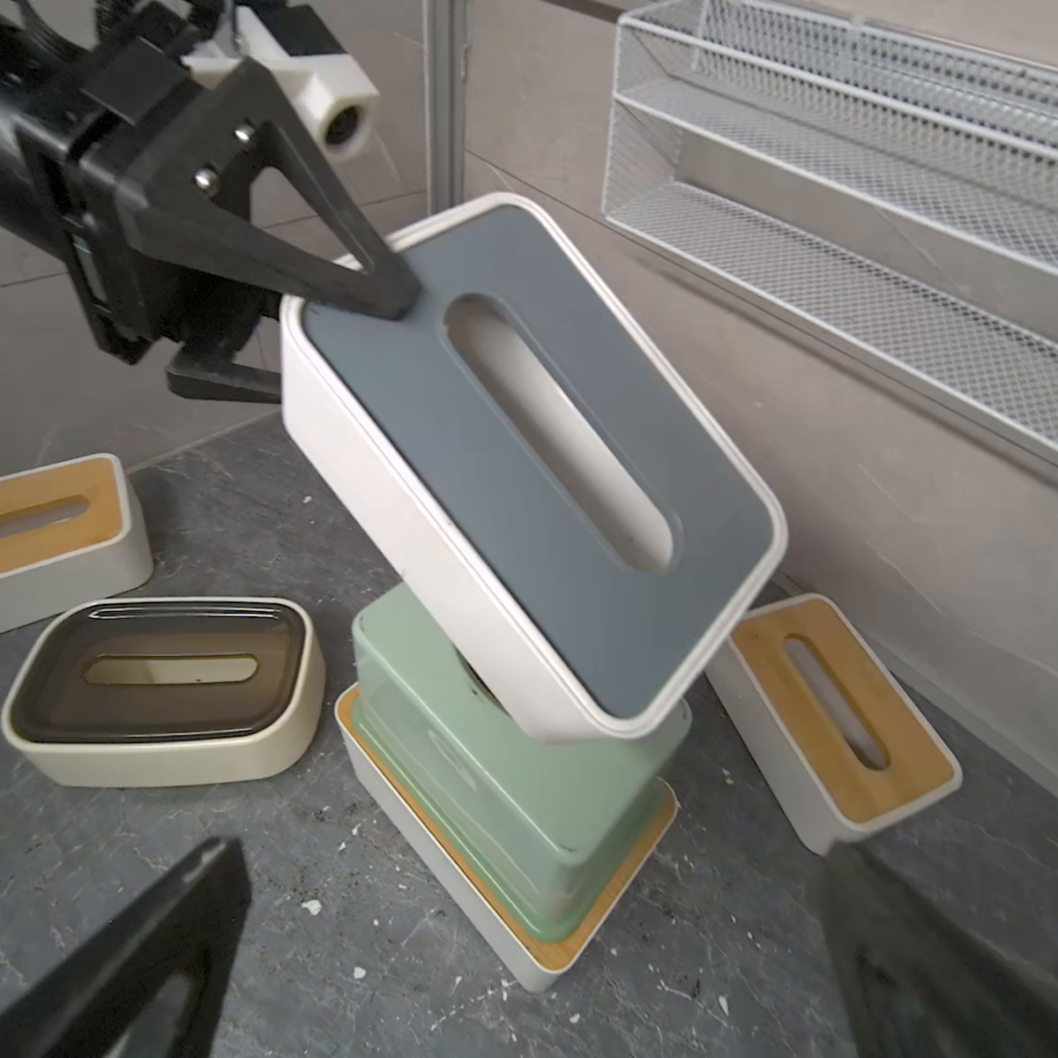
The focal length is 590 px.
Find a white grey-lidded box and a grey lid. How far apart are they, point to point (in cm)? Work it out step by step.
White grey-lidded box: pixel (499, 424), depth ≈ 20.0 cm
Grey lid: pixel (622, 622), depth ≈ 19.6 cm
Difference in the image plane ≈ 7.4 cm
Depth difference = 20.0 − 19.6 = 0.4 cm
Total distance = √(difference in the image plane² + depth difference²) = √(7.4² + 0.4²) = 7.4 cm
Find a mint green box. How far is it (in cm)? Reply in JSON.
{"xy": [547, 809], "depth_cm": 27.7}
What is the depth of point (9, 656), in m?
0.497
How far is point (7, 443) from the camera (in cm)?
60.9
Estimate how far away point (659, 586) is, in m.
0.206
